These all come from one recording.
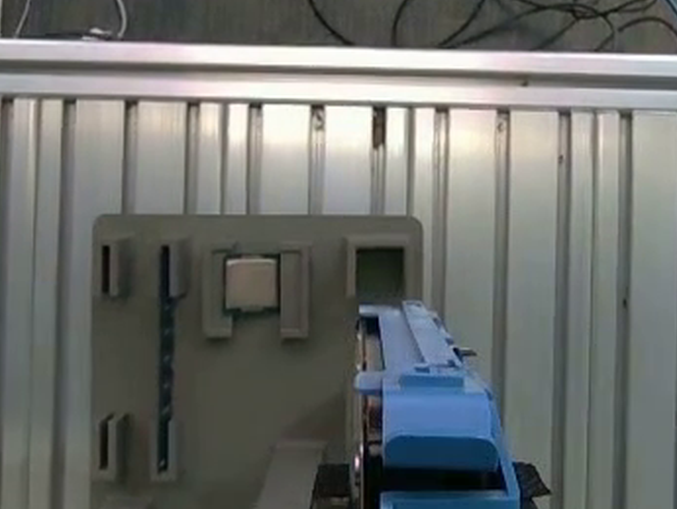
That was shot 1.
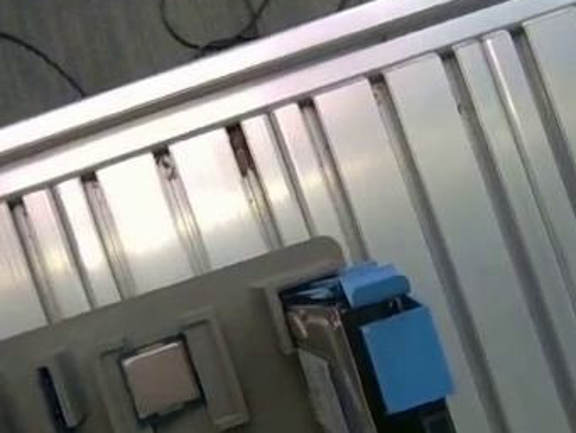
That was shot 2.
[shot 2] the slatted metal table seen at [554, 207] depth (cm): 37
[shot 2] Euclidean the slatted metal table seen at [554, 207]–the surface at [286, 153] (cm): 15
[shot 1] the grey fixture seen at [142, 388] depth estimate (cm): 50
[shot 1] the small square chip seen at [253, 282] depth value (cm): 49
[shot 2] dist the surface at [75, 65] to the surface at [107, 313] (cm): 98
